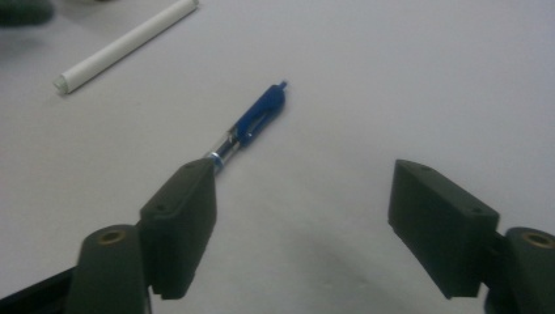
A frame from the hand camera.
<question>is the pen at (253, 124) closer than 10 in to the camera
Answer in JSON.</question>
<answer>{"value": true}</answer>
<question>Checking: how far is the surface at (118, 160) from my camera right now? Give it in inches. A rough figure will do. Answer in JSON.</question>
<answer>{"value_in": 7}</answer>
<question>Estimate the camera's range to the surface at (125, 87). Give it in inches. A rough figure will do. Answer in JSON.</question>
<answer>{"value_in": 8}</answer>
<question>Along the viewing direction, how far away is the surface at (143, 160)? Give it in inches. A rough figure will do. Answer in JSON.</question>
<answer>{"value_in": 7}</answer>
